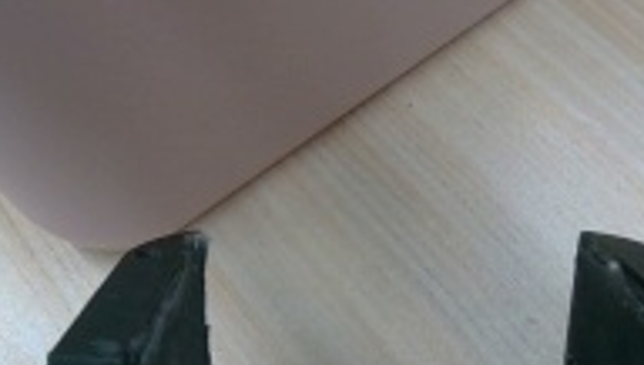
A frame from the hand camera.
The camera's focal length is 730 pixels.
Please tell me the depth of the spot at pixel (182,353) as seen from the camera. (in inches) ~3.3 in
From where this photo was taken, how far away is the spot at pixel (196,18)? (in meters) ~0.085 m
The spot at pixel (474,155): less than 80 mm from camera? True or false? false
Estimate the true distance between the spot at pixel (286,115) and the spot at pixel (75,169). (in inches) ~2.1 in
